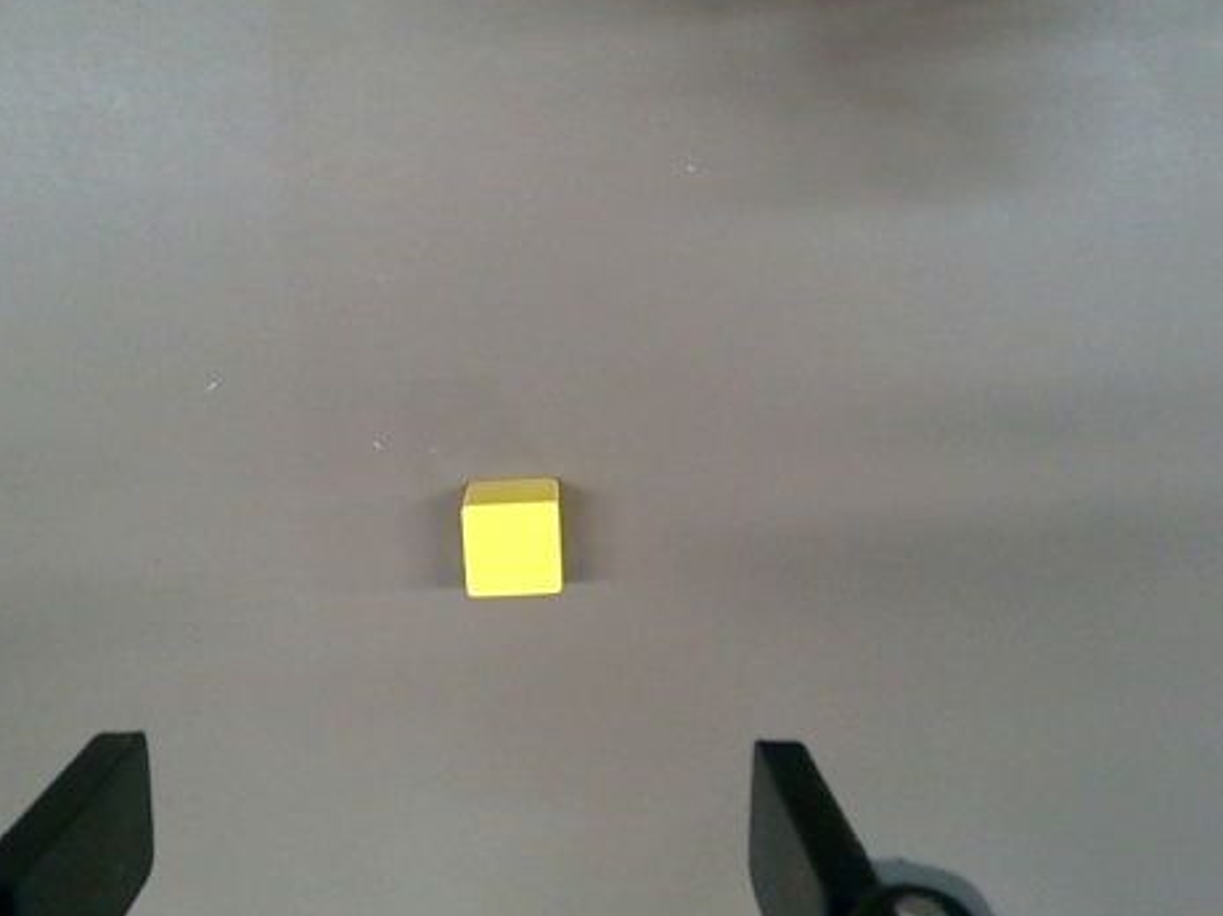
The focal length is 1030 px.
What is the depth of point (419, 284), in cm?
54.6
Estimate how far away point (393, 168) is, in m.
0.535
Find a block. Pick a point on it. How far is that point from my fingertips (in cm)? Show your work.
Where the fingertips would meet: pixel (460, 766), depth ≈ 16.4 cm
Block: pixel (509, 538), depth ≈ 51.3 cm
Forward = object depth − fingertip depth = 51.3 − 16.4 = 34.9 cm
Right of the fingertips ≈ 0.1 cm
Down from the fingertips ≈ 1.3 cm
Distance = √(forward² + right² + down²) = √(34.9² + 0.1² + 1.3²) = 34.9 cm
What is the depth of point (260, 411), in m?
0.562
